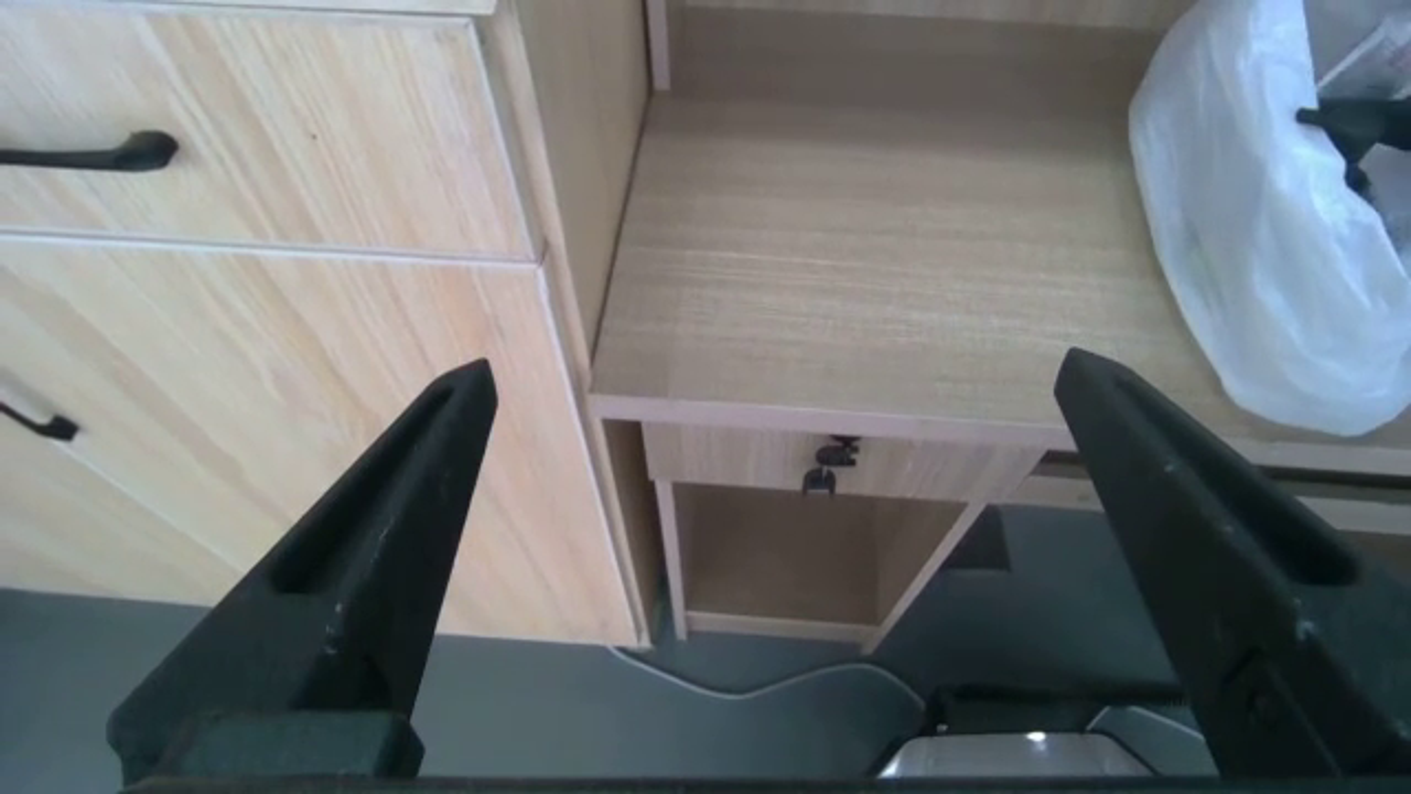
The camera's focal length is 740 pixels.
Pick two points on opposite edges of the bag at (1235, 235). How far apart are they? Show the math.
Physical size ≈ 12.0 cm
Endpoints: (1159, 266), (1349, 189)
Size in the image = √((1349 - 1159)² + (266 - 189)²) = 205 px
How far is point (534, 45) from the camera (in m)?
0.294
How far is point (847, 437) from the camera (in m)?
0.471
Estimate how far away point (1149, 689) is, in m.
0.977
